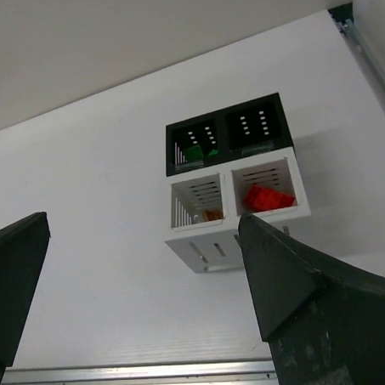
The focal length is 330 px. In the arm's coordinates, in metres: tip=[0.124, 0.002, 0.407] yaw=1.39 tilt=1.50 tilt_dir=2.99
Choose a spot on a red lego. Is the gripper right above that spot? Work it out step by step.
Red lego: pixel (268, 198)
Spot straight below the gripper: (280, 352)
Offset right in the image ≈ 0.035 m (as if seen from straight overhead; perspective puts the point's pixel left of the landing spot)
Offset up in the image ≈ 0.176 m
Image right, in the arm's axes = (cos(yaw), sin(yaw)) = (cos(1.39), sin(1.39)) = (0.180, 0.984)
Image up, in the arm's axes = (-sin(yaw), cos(yaw)) = (-0.984, 0.180)
Move = offset right × image right + offset up × image up = 0.035 × (0.180, 0.984) + 0.176 × (-0.984, 0.180) = (-0.167, 0.066) m
Target = tip + move = (0.124, 0.002) + (-0.167, 0.066) = (-0.043, 0.068) m
Length of the move = √((-0.167)² + 0.066²) = 0.180 m
Lined up (within 0.02 m)? 0.180 ≥ 0.02, so no
